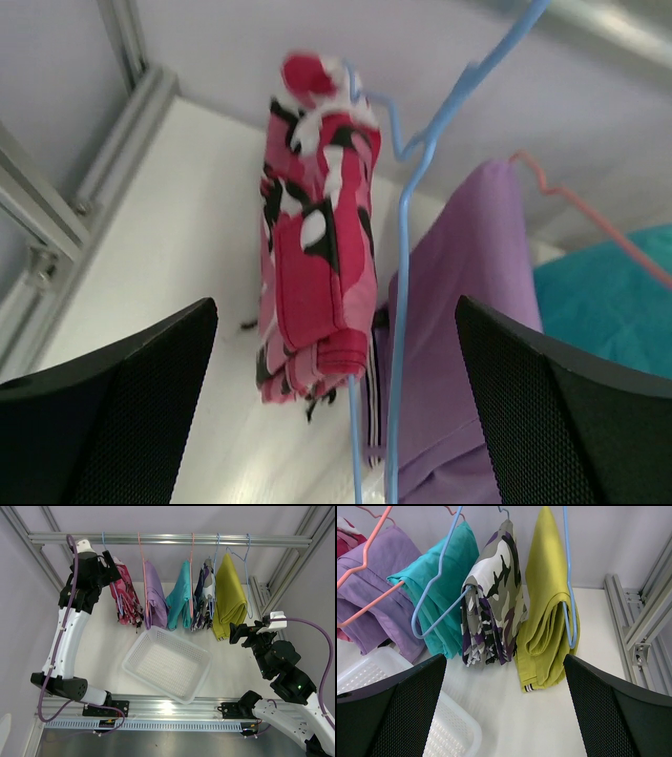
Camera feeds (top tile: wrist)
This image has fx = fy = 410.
Where does the pink-red trousers @ (316, 252) sit, left or right, with respect to the gripper?
A) right B) left
Answer:
B)
How much distance separates the camera from the pink-red trousers @ (316, 252)?
A) 5.6 inches B) 11.4 inches
Answer:
B)
